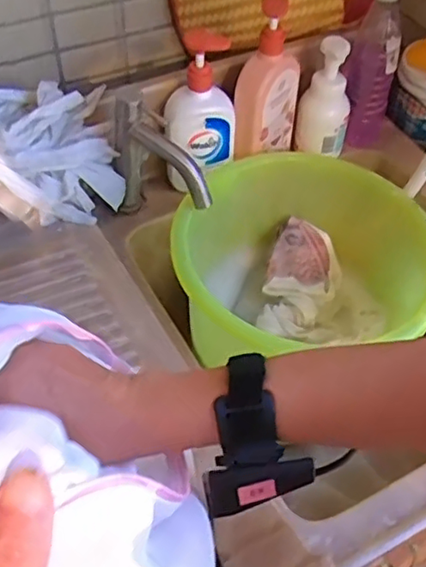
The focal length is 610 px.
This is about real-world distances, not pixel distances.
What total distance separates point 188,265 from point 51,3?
16.33 inches

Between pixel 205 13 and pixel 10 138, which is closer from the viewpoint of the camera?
pixel 10 138

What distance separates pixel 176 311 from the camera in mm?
833

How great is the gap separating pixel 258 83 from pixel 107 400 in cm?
53.1

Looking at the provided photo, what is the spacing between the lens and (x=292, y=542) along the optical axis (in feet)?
1.521

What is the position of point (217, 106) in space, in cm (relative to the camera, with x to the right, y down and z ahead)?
(0.7, -22.2, 80.1)

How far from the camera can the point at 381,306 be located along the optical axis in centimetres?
82.1

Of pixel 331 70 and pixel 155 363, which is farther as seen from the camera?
pixel 331 70

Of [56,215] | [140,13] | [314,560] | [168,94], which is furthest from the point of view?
[140,13]

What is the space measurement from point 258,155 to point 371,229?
0.185m

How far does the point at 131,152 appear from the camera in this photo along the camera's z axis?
2.484ft

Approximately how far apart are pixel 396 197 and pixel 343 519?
0.412 meters

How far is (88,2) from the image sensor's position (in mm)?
861

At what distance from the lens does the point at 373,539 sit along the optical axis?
55.6 cm

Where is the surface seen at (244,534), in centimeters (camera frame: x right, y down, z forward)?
(2.5, 20.1, 46.9)

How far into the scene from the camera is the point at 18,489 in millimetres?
193

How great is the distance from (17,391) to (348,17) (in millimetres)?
778

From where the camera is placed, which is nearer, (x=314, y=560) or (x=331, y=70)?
(x=314, y=560)

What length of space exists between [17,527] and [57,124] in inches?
23.58

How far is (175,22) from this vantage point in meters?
0.930

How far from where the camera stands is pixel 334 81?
2.783 feet

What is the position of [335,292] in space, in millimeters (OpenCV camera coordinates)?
(176, 14, 870)

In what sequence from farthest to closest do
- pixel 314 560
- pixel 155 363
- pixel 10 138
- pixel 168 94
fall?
1. pixel 168 94
2. pixel 10 138
3. pixel 155 363
4. pixel 314 560
